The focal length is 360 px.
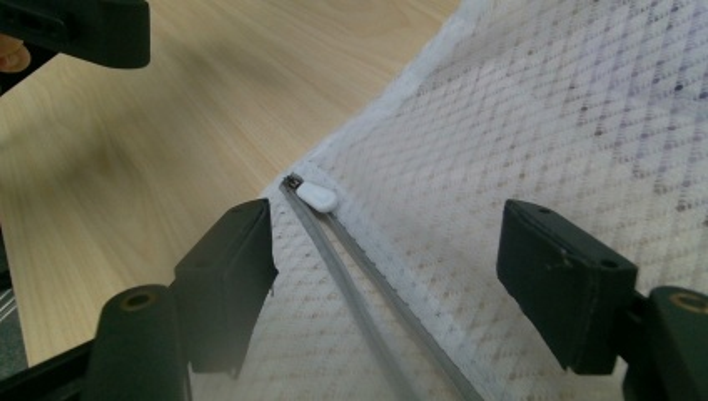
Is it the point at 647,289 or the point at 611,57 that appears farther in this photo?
the point at 611,57

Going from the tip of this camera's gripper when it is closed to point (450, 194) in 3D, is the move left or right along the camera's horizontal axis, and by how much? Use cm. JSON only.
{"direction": "right", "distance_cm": 3.1}

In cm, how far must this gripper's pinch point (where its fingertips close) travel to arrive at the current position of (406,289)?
4.0

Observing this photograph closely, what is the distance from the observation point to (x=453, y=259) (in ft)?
0.452

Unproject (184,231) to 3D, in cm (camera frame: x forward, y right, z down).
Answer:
(18.5, -8.6, 1.6)

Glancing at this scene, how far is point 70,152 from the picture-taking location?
24.6 cm

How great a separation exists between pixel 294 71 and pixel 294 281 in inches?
5.01

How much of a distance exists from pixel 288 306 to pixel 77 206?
0.161m

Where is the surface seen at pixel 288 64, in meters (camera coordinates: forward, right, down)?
(0.219, -0.040, -0.082)

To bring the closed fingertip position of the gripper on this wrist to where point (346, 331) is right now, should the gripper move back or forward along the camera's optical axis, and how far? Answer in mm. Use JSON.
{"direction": "forward", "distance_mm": 25}

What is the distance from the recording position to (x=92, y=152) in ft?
0.783

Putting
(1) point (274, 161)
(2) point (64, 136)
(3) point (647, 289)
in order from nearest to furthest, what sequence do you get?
(3) point (647, 289) → (1) point (274, 161) → (2) point (64, 136)

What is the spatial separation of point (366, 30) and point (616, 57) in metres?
0.126

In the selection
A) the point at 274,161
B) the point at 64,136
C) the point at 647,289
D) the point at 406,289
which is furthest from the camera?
the point at 64,136

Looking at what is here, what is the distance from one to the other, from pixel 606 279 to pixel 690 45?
124 mm

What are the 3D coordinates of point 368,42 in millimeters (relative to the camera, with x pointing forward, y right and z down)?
(207, 8, -90)

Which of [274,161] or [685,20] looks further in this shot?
[274,161]

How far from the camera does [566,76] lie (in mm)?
149

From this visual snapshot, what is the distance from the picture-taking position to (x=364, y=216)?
0.158 metres

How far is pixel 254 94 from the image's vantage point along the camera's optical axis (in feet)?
0.710

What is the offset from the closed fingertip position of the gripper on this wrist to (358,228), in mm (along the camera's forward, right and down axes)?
(44, -7, 6)

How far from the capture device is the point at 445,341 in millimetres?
124

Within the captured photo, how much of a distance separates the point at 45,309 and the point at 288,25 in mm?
213

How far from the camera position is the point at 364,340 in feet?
0.438

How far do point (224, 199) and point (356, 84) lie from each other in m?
0.092

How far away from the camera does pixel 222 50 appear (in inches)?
9.69
